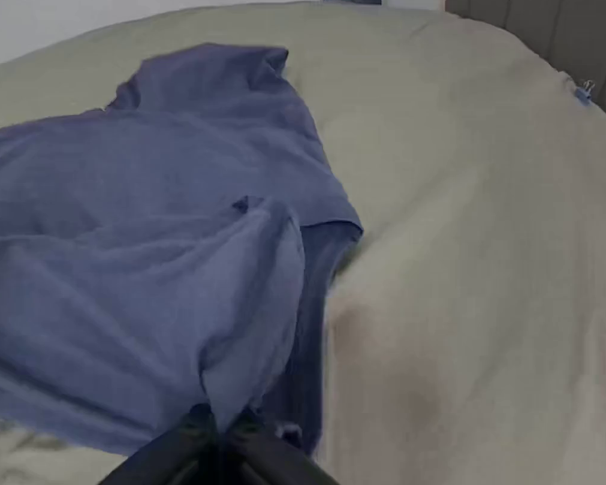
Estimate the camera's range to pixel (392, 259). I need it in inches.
~8.6 in
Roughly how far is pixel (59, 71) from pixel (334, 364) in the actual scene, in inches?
~27.1 in
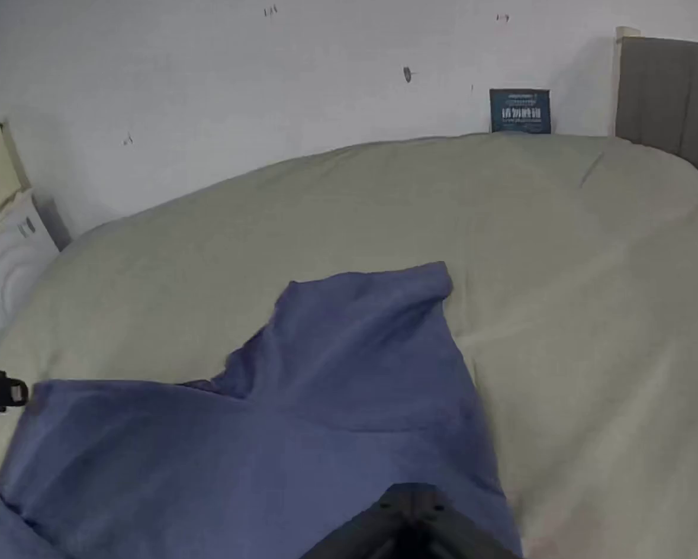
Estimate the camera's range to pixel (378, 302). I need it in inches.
~10.7 in
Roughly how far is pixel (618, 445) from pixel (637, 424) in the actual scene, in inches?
~0.9 in
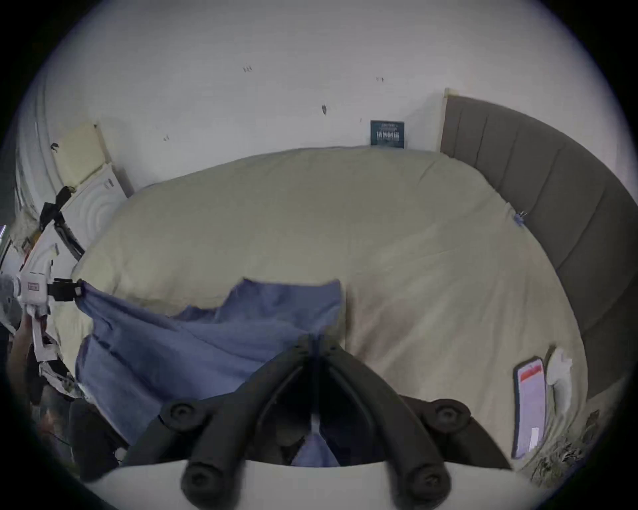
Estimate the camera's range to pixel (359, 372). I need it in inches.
~2.7 in
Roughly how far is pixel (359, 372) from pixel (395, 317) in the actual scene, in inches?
~7.4 in
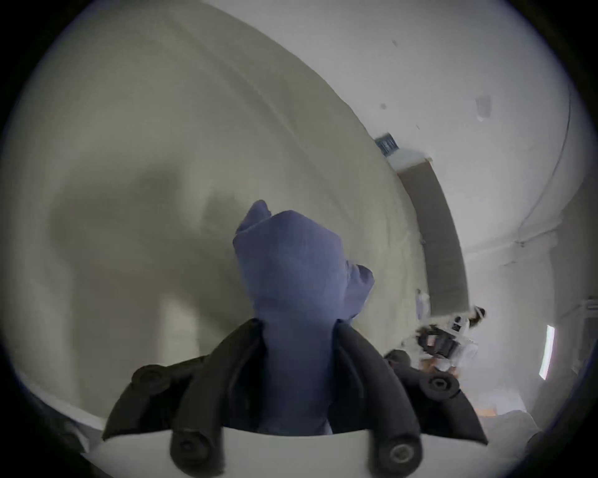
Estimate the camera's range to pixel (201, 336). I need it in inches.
~4.3 in
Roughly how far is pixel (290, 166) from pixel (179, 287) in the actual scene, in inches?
~8.1 in
